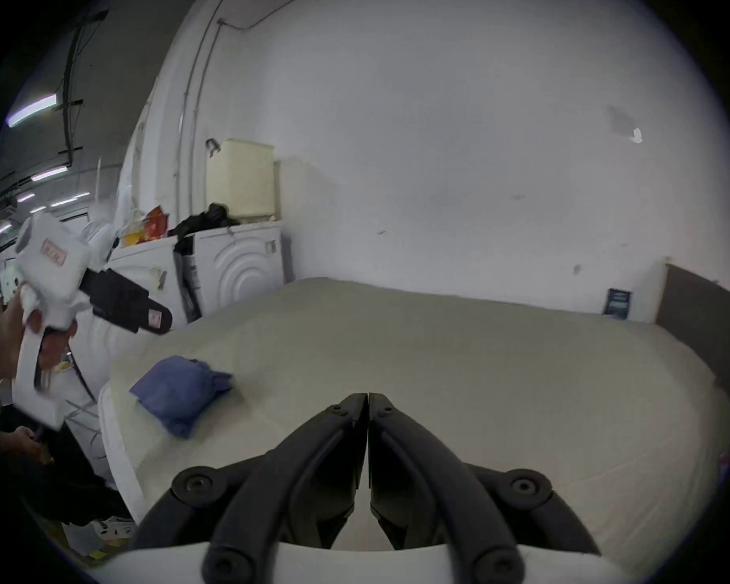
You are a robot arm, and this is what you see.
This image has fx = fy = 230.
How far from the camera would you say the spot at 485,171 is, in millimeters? I'd estimate 812mm.
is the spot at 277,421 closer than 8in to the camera no
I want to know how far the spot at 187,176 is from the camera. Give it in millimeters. Roughly 1252mm from the viewpoint.
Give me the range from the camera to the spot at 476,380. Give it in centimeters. Maybe 41.7cm.
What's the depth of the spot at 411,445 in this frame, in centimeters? It's roughly 6.3cm from the lens.
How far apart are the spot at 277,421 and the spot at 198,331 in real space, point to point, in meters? Estimated: 0.537m.
